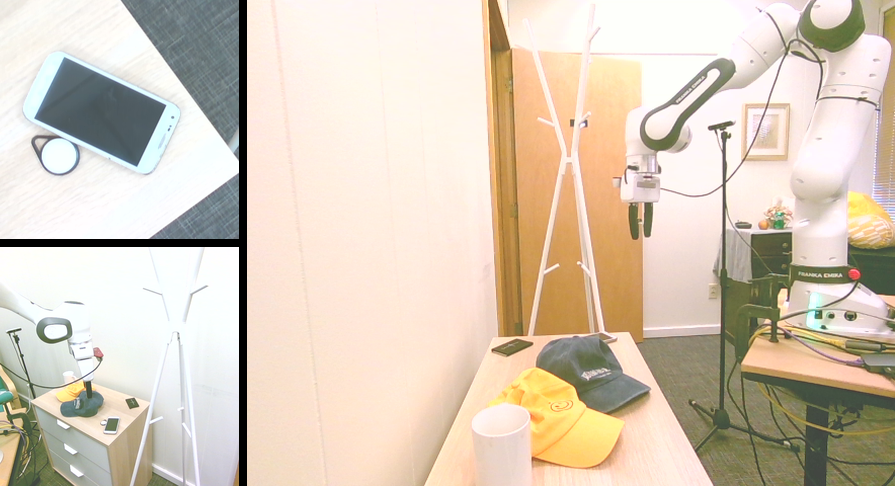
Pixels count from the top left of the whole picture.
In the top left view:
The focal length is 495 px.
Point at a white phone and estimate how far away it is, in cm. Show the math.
Location: (101, 110)
Endpoints: (33, 81), (167, 143)
Size in pixels = √((167 − 33)² + (143 − 81)²) = 148 px
True size ≈ 13.8 cm
Depth = focal length × true size / size in pixels = 495 × 13.8 / 148 = 46.2 cm
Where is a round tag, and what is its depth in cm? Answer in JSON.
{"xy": [60, 155], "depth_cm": 46.6}
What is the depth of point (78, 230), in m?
0.46
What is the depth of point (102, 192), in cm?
46.6
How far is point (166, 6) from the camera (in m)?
1.21
